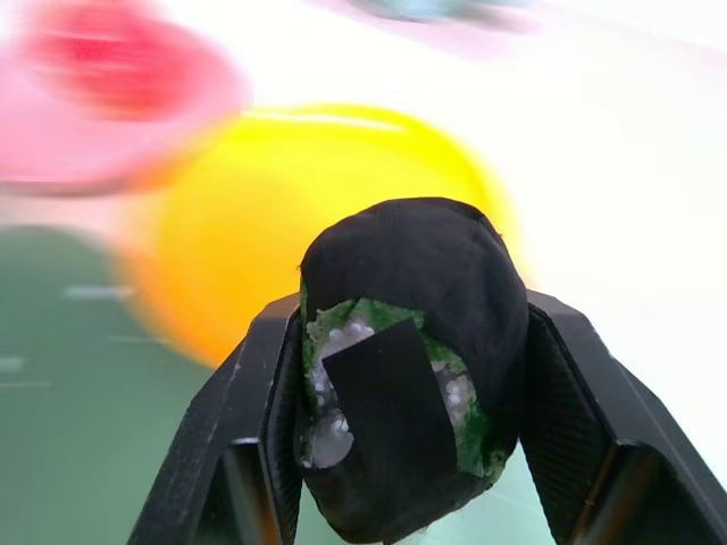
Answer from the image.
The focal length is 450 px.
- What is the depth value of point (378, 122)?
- 296 millimetres.
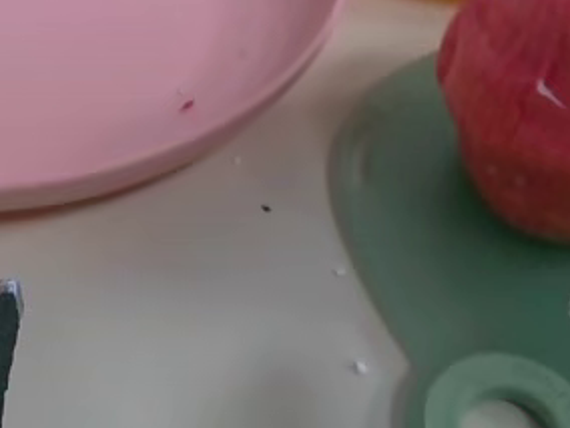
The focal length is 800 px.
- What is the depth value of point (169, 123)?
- 211 millimetres.
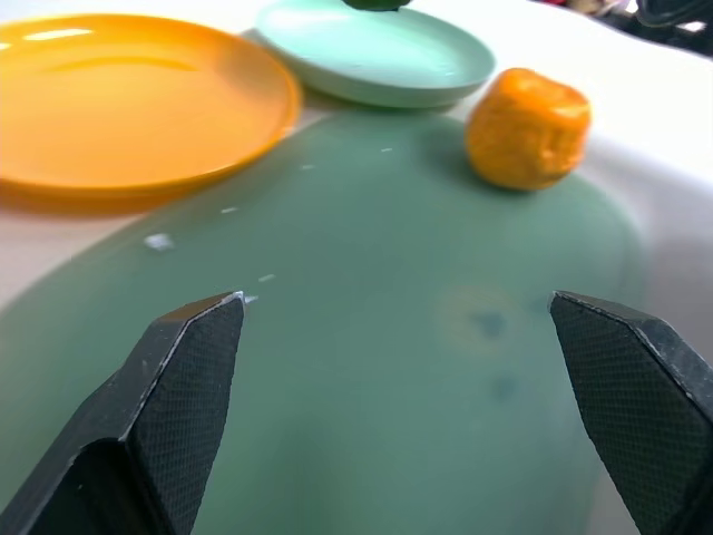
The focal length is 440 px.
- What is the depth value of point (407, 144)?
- 284 millimetres.
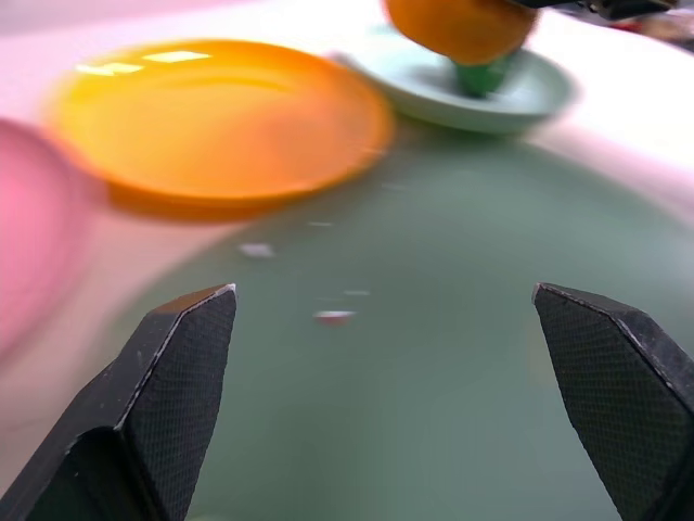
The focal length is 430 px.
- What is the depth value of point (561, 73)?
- 360 millimetres.
